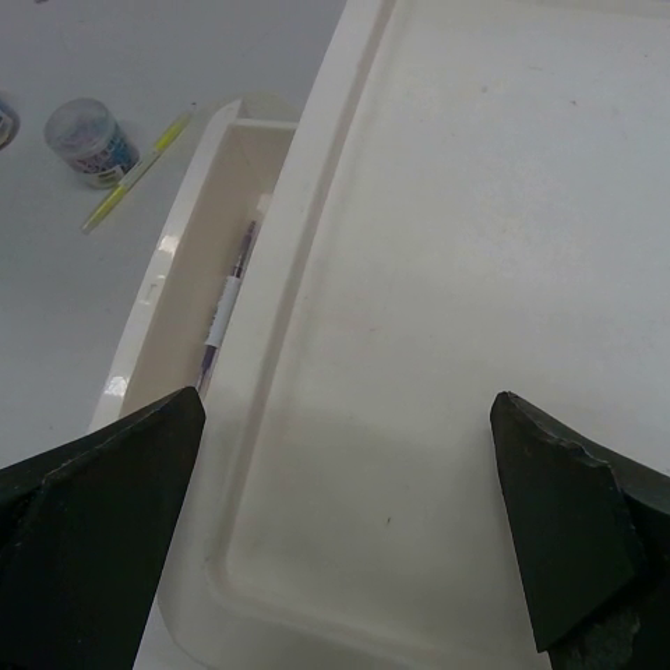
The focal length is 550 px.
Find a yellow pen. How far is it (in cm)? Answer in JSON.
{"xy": [177, 126], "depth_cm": 52.3}
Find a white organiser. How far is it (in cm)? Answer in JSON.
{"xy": [546, 201], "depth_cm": 17.9}
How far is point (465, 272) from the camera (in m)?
0.17
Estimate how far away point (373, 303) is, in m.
0.17
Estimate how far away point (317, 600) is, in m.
0.14
